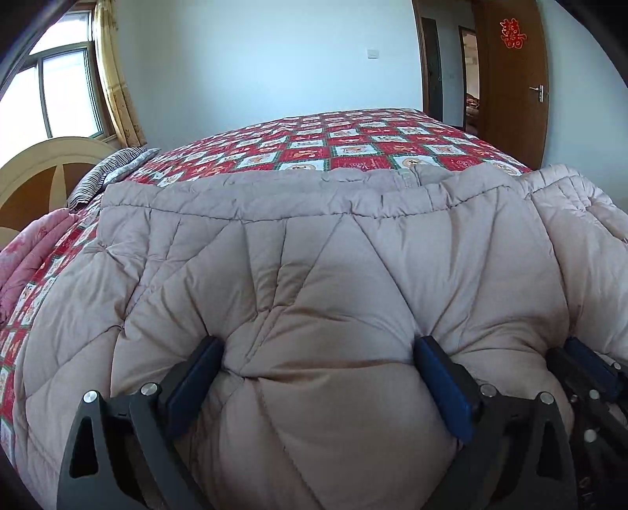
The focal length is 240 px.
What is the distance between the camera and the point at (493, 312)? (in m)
0.087 m

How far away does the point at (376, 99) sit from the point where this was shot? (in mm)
1736 mm

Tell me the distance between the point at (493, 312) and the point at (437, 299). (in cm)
2.9 cm

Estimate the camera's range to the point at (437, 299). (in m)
0.100 m

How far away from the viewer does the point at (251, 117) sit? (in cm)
182.6 cm

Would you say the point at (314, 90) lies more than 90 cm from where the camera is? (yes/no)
yes

